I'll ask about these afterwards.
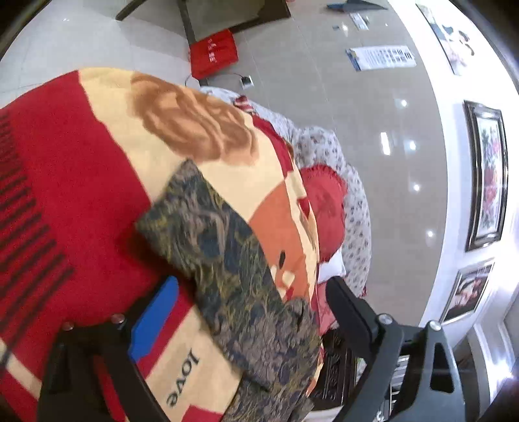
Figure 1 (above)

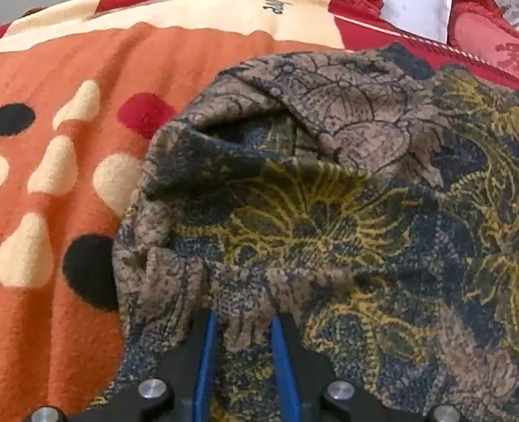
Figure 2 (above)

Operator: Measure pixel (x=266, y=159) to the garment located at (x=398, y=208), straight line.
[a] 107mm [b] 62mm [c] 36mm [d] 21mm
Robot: b
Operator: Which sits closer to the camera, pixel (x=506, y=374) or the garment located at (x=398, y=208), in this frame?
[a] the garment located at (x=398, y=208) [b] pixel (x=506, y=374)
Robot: b
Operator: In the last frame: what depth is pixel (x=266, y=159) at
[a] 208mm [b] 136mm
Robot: b
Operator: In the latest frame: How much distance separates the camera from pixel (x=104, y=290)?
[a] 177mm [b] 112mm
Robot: b
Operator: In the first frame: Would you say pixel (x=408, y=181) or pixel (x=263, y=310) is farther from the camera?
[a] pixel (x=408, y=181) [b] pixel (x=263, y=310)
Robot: a
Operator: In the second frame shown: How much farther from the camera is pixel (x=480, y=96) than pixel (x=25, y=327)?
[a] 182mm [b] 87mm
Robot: b
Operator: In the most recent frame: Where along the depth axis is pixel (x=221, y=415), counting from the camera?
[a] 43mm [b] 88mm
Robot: b
